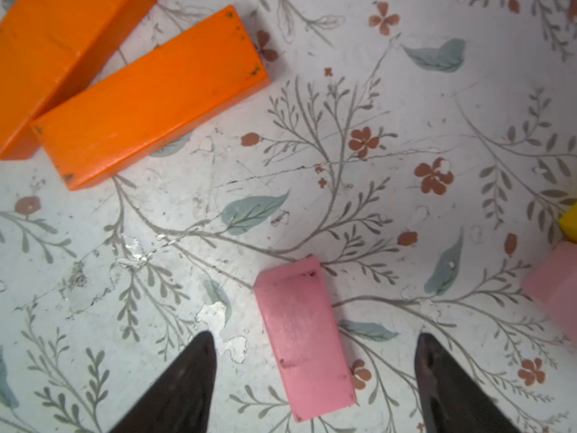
Q1. Lateral offset, tool tip to the pink bar at pixel 305,336, in centimeters?
A1. left 0.5

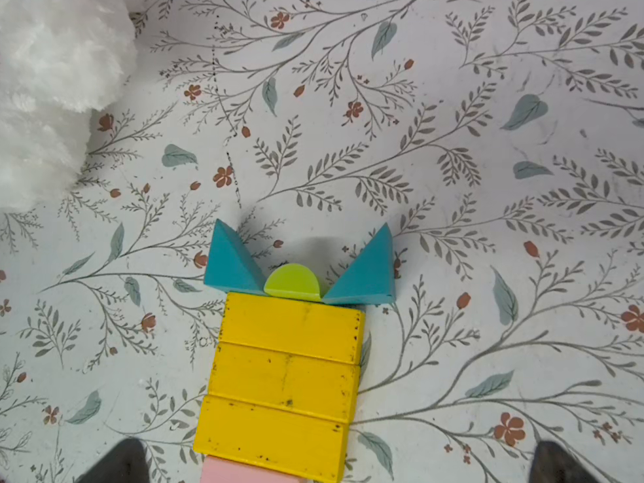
Q2. Lateral offset, tool tip to the lime cap at pixel 294,283, in centimeters?
A2. left 2.9

